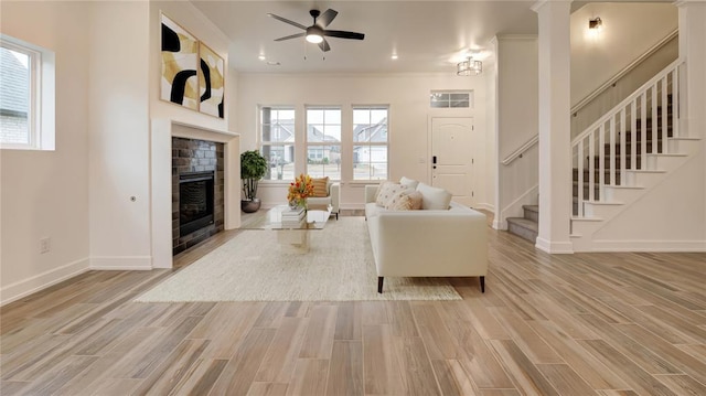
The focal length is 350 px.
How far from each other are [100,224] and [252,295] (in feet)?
6.05

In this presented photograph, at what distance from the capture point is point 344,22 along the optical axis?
4.96m

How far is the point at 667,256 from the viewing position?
12.6 feet

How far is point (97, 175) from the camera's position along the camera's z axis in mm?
3342

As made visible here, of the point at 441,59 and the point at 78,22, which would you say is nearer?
the point at 78,22

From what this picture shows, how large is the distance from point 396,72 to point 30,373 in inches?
289

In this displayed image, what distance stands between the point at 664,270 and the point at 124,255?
5164 mm

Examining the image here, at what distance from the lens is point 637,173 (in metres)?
4.04

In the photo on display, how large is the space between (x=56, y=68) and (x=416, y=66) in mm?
5887

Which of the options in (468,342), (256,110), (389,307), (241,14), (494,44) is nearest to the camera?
(468,342)

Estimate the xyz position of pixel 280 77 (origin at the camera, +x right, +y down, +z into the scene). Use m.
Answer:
(-1.60, -2.66, 7.75)

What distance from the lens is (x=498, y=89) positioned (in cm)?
559

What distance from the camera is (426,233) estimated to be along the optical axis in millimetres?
2693

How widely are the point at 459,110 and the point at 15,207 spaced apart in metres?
7.41

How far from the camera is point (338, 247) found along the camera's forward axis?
4.21m

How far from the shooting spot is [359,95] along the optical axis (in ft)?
25.5

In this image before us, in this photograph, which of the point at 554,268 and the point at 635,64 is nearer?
the point at 554,268

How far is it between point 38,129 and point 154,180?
93 cm

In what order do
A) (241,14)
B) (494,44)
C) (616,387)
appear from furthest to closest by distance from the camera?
(494,44), (241,14), (616,387)

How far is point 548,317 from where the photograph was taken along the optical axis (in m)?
2.29

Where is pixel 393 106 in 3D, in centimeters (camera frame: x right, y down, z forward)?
(89, -203, 775)

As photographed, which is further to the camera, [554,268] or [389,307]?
[554,268]

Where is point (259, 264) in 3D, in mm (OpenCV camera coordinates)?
(-938, 666, 3521)
